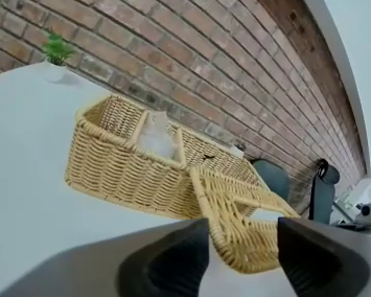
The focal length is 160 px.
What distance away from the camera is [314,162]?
91.9 centimetres

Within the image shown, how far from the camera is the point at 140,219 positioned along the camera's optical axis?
0.21m

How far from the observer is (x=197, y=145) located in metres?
0.31

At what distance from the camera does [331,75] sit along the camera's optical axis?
21.92 inches

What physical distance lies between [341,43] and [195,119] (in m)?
0.69

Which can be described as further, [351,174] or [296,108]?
[351,174]

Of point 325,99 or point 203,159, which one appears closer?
point 203,159

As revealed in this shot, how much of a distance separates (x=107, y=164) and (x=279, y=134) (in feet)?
2.55

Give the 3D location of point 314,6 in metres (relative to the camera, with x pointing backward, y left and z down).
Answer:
(-0.321, -0.415, -0.536)

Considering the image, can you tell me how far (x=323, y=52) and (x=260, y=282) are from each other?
92.1cm

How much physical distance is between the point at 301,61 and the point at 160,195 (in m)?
0.75

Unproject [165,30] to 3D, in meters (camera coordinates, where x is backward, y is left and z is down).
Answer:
(-0.428, 0.081, -0.348)

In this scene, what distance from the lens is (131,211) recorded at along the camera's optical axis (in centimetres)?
21.1

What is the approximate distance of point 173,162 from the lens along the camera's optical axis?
18.9cm

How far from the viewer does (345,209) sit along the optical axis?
1.06 meters

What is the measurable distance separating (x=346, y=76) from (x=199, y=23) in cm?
77.1

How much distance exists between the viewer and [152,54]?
1.515ft

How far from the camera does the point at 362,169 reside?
1.39 metres

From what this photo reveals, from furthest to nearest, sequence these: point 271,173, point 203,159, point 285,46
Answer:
point 271,173 → point 285,46 → point 203,159

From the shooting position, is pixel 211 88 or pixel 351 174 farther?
pixel 351 174

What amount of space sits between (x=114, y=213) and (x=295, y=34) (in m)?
0.79

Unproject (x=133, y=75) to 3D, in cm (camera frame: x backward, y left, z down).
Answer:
(-48.7, 17.2, -22.1)

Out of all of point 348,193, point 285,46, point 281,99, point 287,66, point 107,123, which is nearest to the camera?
point 107,123
